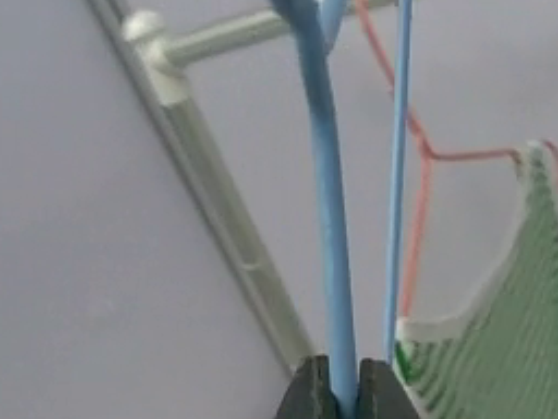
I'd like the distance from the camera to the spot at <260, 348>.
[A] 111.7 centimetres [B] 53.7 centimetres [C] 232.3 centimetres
[A]
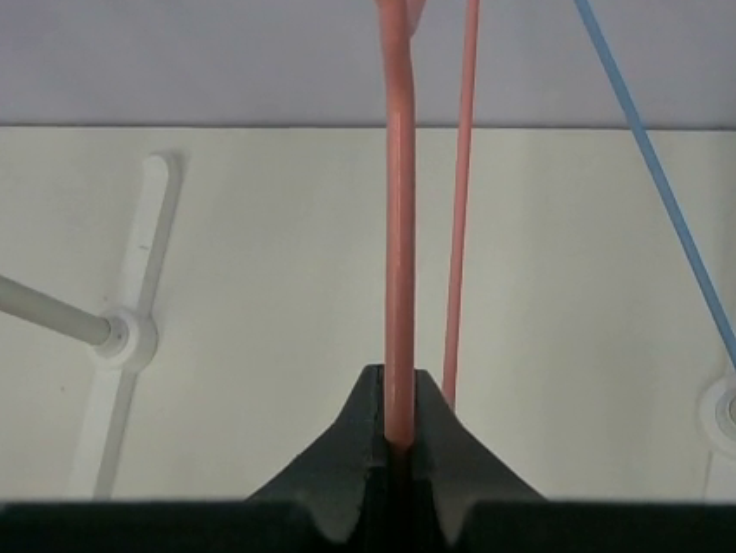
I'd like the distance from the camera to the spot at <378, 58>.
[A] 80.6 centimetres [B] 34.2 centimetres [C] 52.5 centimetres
[C]
